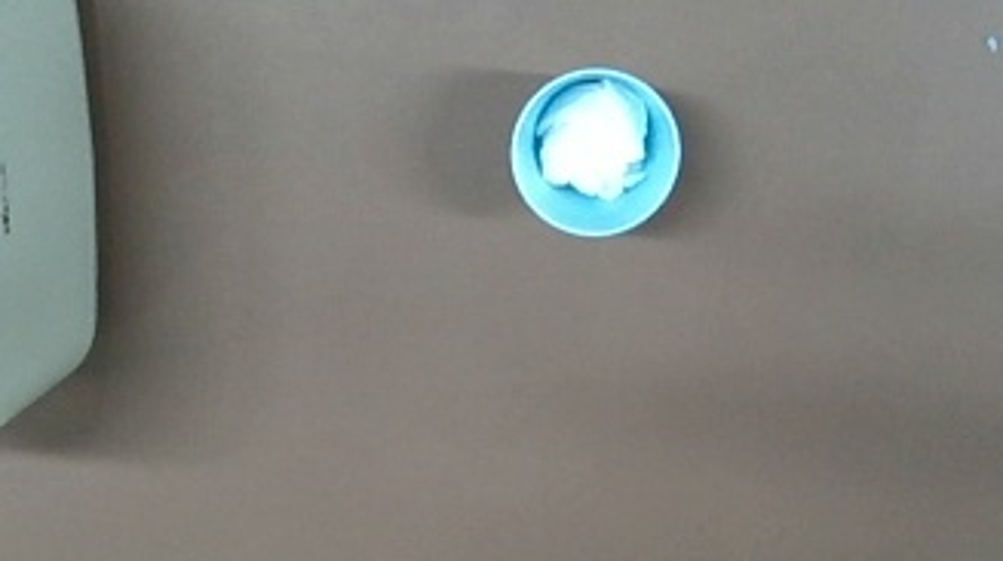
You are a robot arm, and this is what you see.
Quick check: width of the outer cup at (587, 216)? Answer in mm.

Close to 82 mm.

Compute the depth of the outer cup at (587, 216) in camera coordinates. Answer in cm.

Maybe 57.0 cm.

